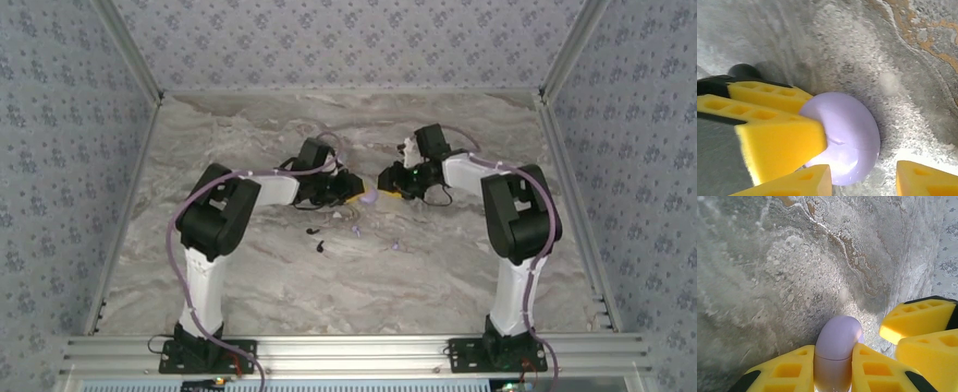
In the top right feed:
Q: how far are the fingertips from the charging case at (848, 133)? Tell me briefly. The gap between the jaw tips and the charging case at (848, 133) is about 2.5 cm.
